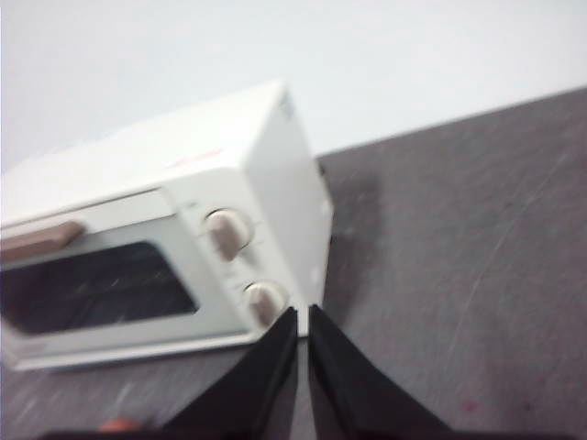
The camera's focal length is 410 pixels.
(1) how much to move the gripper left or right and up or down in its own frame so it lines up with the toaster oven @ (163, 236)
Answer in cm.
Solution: The alignment correction needed for the toaster oven @ (163, 236) in gripper coordinates is 10.8 cm left and 5.8 cm down.
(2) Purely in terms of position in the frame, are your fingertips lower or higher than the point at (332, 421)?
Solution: The fingertips are higher in the frame.
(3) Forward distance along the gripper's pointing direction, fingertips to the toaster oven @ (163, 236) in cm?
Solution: The toaster oven @ (163, 236) is 19.5 cm ahead.
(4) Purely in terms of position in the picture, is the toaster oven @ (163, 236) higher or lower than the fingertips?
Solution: The toaster oven @ (163, 236) is higher in the picture.
